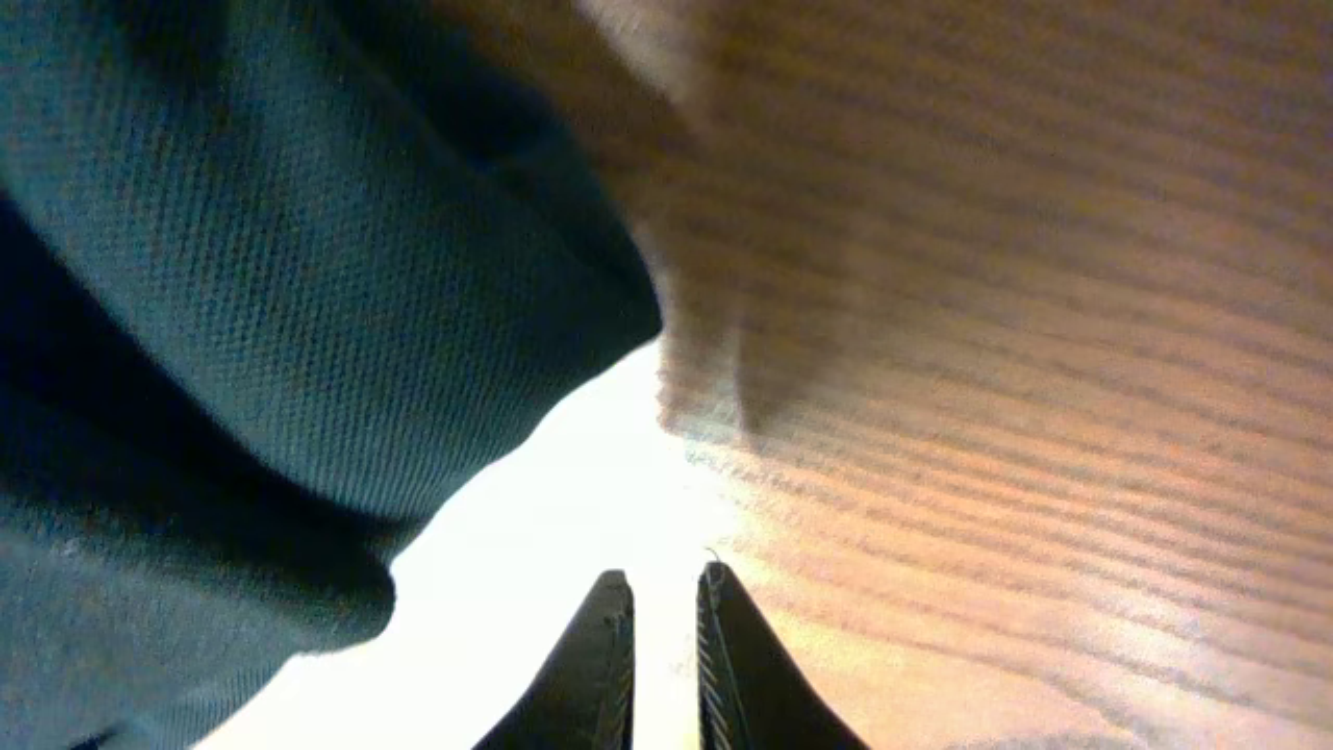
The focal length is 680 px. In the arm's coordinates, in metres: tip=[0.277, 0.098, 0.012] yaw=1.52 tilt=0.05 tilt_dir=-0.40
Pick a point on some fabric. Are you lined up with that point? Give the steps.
Fabric: pixel (321, 269)
Going straight down, the gripper lands at: (662, 501)
Error right in the image ≈ -0.037 m
Error up in the image ≈ 0.050 m
Image right, in the arm's axes = (cos(yaw), sin(yaw)) = (cos(1.52), sin(1.52)) = (0.051, 0.999)
Image up, in the arm's axes = (-sin(yaw), cos(yaw)) = (-0.999, 0.051)
Move = error right × image right + error up × image up = -0.037 × (0.051, 0.999) + 0.050 × (-0.999, 0.051) = (-0.052, -0.034) m
Goal = tip + move = (0.277, 0.098) + (-0.052, -0.034) = (0.225, 0.064) m
Length of the move = √((-0.052)² + (-0.034)²) = 0.062 m
Lined up (within 0.02 m)? 0.062 ≥ 0.02, so no
